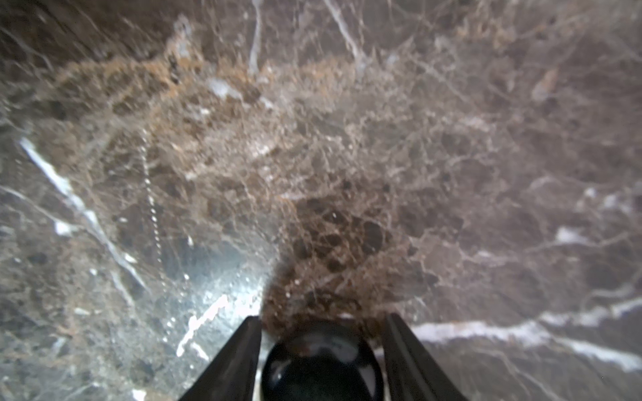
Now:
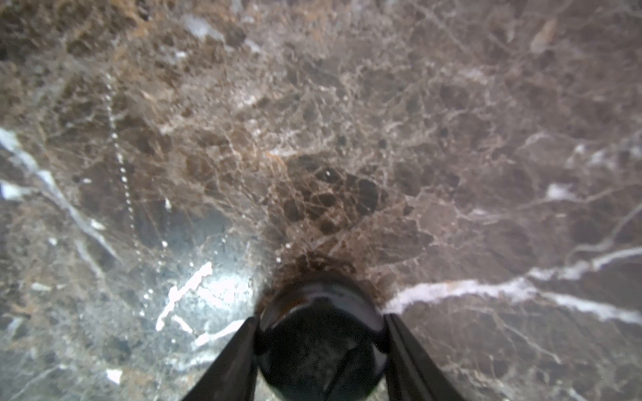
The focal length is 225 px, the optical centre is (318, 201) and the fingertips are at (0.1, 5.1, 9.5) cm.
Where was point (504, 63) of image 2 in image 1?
[505, 111]
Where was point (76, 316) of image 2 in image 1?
[109, 339]
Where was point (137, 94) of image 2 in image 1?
[168, 145]
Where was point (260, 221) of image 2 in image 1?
[272, 258]
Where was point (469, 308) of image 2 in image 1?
[477, 350]
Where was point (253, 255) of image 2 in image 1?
[265, 290]
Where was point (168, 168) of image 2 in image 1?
[191, 209]
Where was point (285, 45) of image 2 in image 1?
[295, 101]
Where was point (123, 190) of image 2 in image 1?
[152, 228]
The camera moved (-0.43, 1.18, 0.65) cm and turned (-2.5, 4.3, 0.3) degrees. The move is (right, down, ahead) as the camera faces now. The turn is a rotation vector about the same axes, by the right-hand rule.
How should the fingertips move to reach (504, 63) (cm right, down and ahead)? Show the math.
Match in image 1: (505, 111)
Lens distortion: small
With the camera's turn undone = (505, 111) rotated by (2.5, -4.3, -0.3) degrees = (481, 104)
Shift in y = 104 - 63 = 41 px
Pixels from centre = 104 - 201 = -97 px
Depth = (focal length * move down - pixels from centre * move ahead) / shift = (225 * 1.18 - (-97) * 0.65) / 41 = (265.5 - (-63.05)) / 41 = 328.55 / 41 = 8.0 cm
Right of the camera ~ 6.6 cm
Down from the camera ~ -4.6 cm
Offset = (right, down, depth) - fingertips = (6.6, -4.6, 8.0) - (0.1, 5.1, 9.5) = (6.5, -9.7, -1.5) cm
Between the fingers? no
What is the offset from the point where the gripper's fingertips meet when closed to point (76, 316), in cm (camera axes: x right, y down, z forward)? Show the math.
Match in image 1: (109, 339)
Lens distortion: small, but non-square pixels can throw off triangulation
Depth ~ 9.8 cm
Right of the camera ~ -10.6 cm
Down from the camera ~ 4.7 cm
Offset = (right, down, depth) - fingertips = (-10.6, 4.7, 9.8) - (0.1, 5.1, 9.5) = (-10.7, -0.4, 0.3) cm
Between the fingers? no
